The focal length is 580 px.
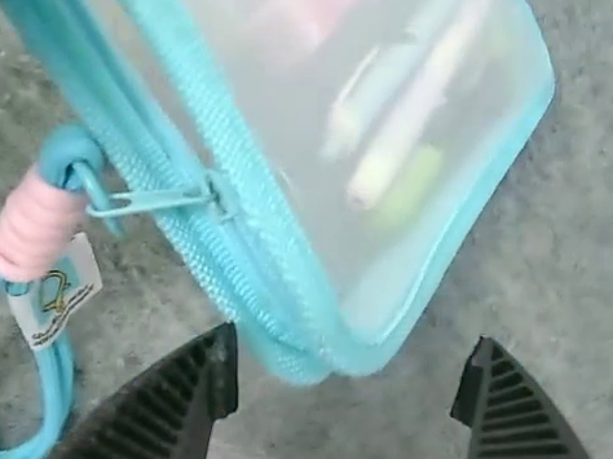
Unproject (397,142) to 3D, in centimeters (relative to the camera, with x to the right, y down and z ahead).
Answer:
(3.3, -3.1, 21.4)

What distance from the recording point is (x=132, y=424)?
0.09 meters

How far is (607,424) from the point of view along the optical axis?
10.36 inches

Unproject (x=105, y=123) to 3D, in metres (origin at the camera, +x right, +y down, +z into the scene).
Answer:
(-0.042, -0.022, 0.122)

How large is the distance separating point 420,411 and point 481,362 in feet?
0.39

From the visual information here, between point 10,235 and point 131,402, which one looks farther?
point 10,235

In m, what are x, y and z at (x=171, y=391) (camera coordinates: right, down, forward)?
(-0.024, 0.029, 0.103)

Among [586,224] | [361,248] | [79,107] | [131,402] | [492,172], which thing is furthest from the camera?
[586,224]

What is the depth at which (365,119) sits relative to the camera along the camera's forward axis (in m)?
0.21

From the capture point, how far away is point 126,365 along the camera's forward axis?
19.5 centimetres

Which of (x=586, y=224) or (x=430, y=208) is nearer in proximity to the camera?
(x=430, y=208)

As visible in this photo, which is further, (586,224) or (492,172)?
(586,224)

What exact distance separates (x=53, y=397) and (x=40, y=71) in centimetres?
10.9

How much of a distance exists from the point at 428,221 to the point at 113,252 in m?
0.11

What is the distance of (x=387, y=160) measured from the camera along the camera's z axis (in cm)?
20.9

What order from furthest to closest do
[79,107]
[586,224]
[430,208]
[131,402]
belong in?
[586,224]
[430,208]
[79,107]
[131,402]

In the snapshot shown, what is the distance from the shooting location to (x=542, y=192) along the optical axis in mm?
269

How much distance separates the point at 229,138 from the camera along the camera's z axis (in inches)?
4.76

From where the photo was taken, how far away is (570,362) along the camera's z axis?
0.856 feet

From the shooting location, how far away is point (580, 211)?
27.5 centimetres

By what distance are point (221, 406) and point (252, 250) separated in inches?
1.48

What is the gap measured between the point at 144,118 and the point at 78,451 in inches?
2.69

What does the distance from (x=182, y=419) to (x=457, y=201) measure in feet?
0.51
